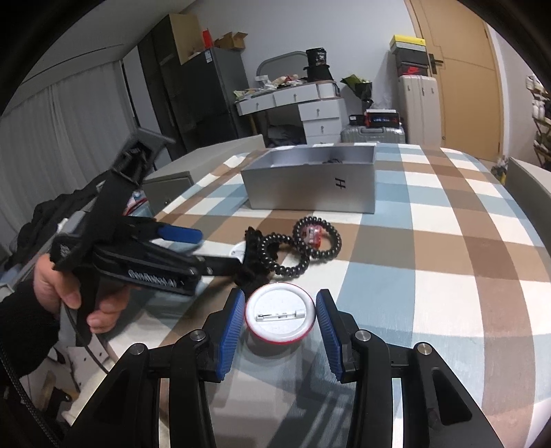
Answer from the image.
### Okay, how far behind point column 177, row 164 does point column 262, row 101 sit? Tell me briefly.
Looks like 35.6 inches.

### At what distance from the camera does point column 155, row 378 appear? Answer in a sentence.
It's about 2.4 inches away.

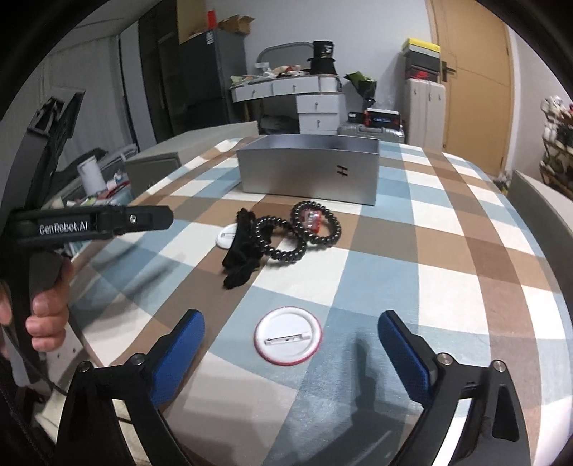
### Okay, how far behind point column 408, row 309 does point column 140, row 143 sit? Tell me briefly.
Looks like 85.4 inches.

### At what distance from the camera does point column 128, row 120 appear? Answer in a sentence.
It's about 80.8 inches away.

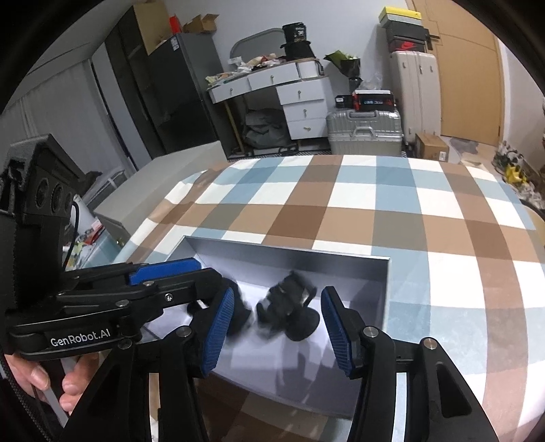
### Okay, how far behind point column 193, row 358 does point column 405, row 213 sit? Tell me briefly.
Looks like 6.3 inches.

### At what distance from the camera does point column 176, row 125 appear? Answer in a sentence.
It's about 69.4 inches away.

